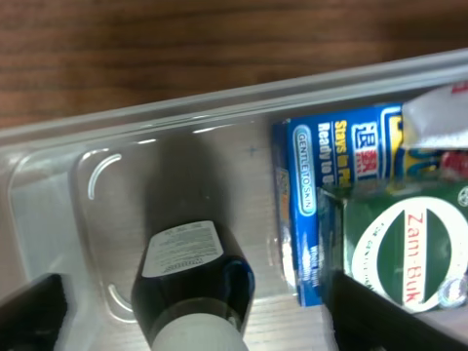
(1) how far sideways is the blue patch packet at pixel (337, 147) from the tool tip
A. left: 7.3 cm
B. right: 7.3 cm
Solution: B
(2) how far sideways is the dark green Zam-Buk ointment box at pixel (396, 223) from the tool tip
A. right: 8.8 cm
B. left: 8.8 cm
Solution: A
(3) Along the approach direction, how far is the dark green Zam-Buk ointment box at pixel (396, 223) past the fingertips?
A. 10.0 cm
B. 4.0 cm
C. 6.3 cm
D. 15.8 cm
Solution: B
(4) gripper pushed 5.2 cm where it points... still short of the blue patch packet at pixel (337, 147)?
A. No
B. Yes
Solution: B
